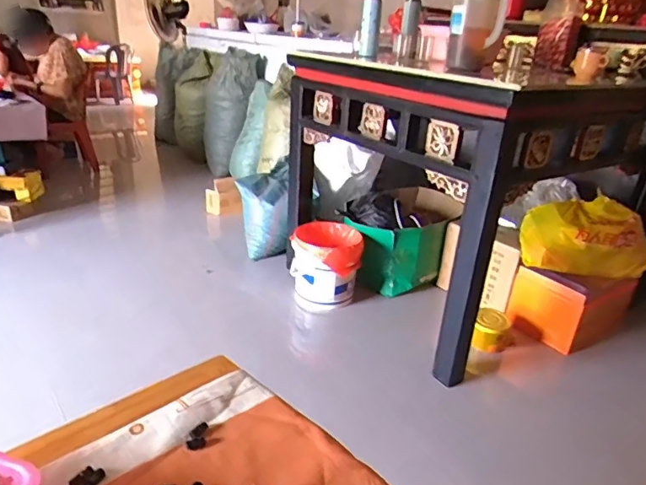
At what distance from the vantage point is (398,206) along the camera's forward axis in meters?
2.02

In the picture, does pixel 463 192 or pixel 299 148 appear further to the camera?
pixel 299 148

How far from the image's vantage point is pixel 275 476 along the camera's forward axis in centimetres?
57.1

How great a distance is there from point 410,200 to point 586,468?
4.024 feet

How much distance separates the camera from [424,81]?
1.34 m

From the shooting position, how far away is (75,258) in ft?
8.32

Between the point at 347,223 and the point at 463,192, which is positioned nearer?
the point at 463,192

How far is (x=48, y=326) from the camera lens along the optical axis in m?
2.00

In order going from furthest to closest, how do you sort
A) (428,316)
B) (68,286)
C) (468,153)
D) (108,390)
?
(68,286) > (428,316) > (108,390) > (468,153)

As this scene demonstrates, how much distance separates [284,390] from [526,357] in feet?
3.08

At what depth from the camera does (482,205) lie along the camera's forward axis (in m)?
1.30

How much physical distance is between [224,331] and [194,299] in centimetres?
18.0

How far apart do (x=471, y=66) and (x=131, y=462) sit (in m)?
1.32

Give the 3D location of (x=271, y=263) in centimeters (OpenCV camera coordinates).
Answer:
(-22.3, 9.4, 216.0)

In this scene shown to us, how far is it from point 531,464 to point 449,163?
1.24m

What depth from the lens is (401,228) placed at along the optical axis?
194.4cm

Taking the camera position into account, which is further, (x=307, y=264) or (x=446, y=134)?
(x=307, y=264)

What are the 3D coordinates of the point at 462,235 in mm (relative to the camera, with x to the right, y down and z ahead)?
(408, -19, 1436)

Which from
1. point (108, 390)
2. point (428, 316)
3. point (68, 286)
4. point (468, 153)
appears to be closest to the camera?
point (468, 153)

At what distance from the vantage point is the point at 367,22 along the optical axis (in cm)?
168.3

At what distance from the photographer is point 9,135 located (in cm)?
241.9

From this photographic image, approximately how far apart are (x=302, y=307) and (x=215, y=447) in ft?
4.36

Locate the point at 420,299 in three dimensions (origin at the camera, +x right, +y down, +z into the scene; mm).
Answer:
(395, 233, 1981)
